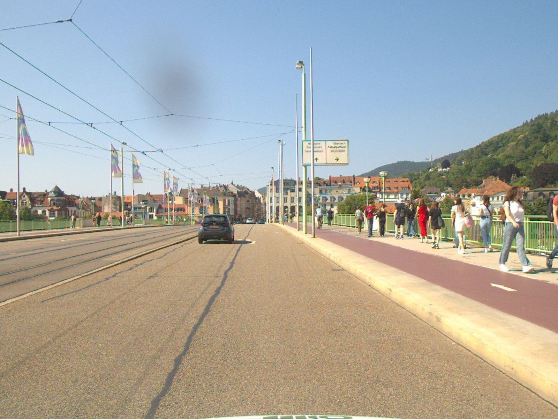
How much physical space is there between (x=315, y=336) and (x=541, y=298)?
367cm

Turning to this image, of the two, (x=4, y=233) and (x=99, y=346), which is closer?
(x=99, y=346)

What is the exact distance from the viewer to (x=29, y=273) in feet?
45.2

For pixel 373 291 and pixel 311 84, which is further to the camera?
pixel 311 84

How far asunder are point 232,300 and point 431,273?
434 centimetres

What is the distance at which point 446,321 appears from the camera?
7303 mm

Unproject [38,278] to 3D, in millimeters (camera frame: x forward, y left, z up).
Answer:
(12382, 5290, -1454)

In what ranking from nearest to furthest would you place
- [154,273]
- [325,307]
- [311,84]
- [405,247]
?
[325,307] < [154,273] < [405,247] < [311,84]

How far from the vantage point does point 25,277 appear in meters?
12.9

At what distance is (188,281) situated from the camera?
39.4 ft

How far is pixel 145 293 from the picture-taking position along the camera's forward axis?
10322 millimetres

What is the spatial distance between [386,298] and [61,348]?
18.5ft

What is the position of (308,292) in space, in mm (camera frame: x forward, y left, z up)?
(10735, -568, -1498)

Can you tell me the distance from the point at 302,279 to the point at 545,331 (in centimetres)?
686

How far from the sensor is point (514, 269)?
38.2ft

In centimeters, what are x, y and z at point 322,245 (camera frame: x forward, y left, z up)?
(2176, -166, -134)

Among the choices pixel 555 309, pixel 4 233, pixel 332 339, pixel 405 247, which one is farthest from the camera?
pixel 4 233

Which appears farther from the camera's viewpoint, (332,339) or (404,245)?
(404,245)

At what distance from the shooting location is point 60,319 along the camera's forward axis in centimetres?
792

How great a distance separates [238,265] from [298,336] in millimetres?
8922

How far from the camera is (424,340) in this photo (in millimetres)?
6575

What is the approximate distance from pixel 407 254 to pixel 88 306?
396 inches

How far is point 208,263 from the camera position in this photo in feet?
52.8
